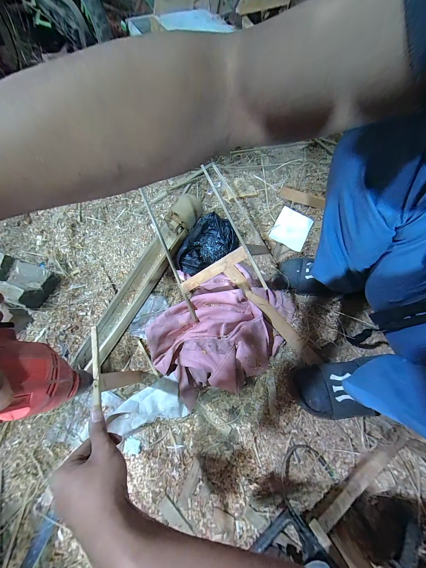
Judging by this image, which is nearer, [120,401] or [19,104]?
[19,104]

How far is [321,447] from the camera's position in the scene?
429 millimetres

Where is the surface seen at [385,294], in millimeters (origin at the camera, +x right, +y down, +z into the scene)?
(323, 21, 365)

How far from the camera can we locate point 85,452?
0.864 feet

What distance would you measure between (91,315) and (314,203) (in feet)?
2.56

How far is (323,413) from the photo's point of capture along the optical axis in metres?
0.43

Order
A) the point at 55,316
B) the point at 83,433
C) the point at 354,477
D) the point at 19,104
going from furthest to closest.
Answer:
the point at 55,316 > the point at 83,433 > the point at 354,477 > the point at 19,104

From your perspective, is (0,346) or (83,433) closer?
(0,346)

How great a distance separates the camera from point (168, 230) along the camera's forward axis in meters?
0.61

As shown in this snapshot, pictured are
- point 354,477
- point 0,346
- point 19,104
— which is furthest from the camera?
point 354,477

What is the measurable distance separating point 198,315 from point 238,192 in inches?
18.23

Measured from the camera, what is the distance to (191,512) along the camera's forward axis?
0.40 m

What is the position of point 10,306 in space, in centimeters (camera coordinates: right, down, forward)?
(-55.2, 6.2, 53.0)

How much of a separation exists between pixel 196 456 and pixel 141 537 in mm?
286

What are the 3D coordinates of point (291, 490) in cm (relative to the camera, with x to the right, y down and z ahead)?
(16.4, 42.9, 40.4)

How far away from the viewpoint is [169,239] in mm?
617

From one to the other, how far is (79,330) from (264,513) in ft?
1.92

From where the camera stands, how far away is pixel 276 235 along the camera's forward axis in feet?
2.03

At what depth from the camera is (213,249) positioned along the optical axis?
0.60m

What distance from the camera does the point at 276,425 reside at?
17.41 inches

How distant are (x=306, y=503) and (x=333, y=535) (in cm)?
5.2

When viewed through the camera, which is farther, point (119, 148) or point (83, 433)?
point (83, 433)

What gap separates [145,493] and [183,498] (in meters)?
0.08
